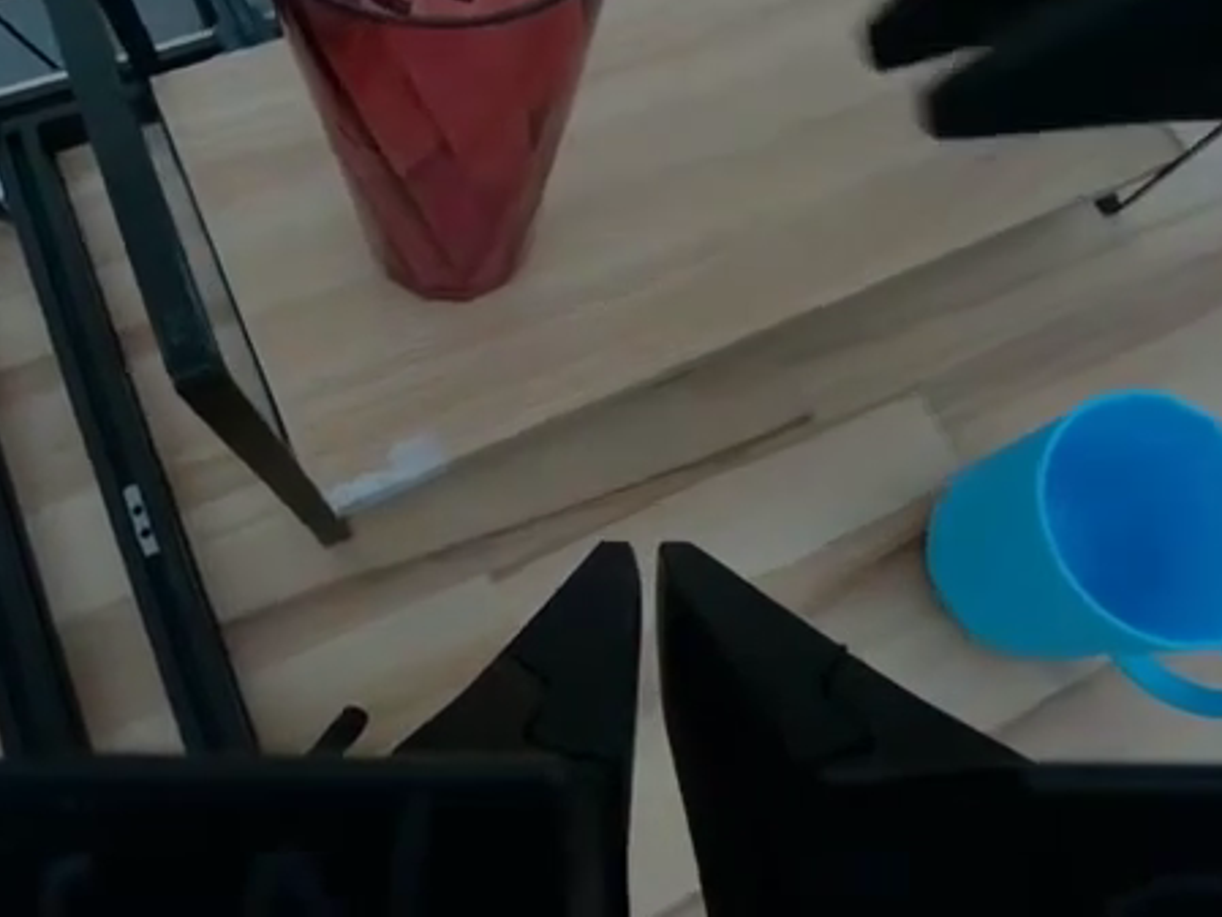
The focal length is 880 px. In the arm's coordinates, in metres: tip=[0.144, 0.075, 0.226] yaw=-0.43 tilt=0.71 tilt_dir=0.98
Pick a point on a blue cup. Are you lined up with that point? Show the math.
Blue cup: at (1109, 548)
Spot straight below the gripper: (510, 703)
Gap right in the picture ≈ 0.236 m
Gap up in the picture ≈ 0.060 m
Picture right, in the arm's axes = (cos(yaw), sin(yaw)) = (cos(-0.43), sin(-0.43)) = (0.909, -0.417)
Picture up, in the arm's axes = (-sin(yaw), cos(yaw)) = (0.417, 0.909)
Move = gap right × picture right + gap up × picture up = 0.236 × (0.909, -0.417) + 0.060 × (0.417, 0.909) = (0.240, -0.044) m
New position = tip + move = (0.144, 0.075) + (0.240, -0.044) = (0.384, 0.031) m
Distance to move = √(0.240² + (-0.044)²) = 0.244 m
Lined up (within 0.02 m)? 0.244 ≥ 0.02, so no
